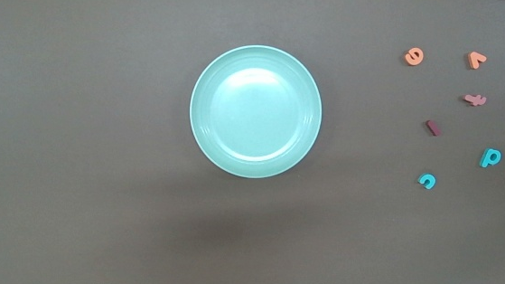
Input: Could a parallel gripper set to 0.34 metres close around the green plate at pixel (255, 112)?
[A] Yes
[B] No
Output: A
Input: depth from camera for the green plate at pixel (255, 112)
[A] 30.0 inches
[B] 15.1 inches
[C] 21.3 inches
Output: C
